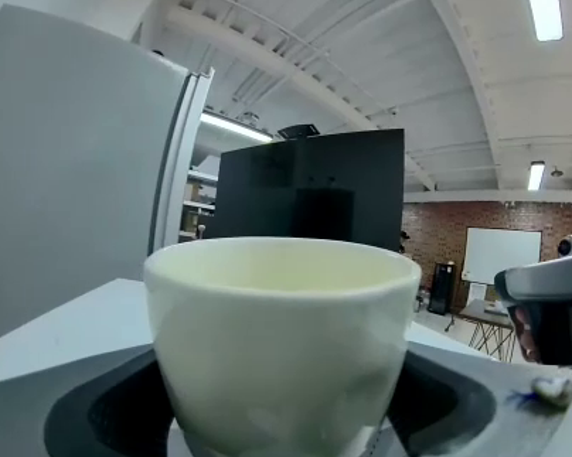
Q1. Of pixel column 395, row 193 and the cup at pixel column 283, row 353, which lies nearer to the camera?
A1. the cup at pixel column 283, row 353

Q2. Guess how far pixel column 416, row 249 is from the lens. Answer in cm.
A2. 409.8 centimeters

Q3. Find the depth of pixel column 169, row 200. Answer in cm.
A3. 43.5 centimeters

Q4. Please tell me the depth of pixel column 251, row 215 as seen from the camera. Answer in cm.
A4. 132.5 centimeters

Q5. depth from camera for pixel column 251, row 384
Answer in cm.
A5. 5.3 centimeters

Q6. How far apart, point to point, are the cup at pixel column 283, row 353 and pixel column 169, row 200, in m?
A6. 0.468 meters

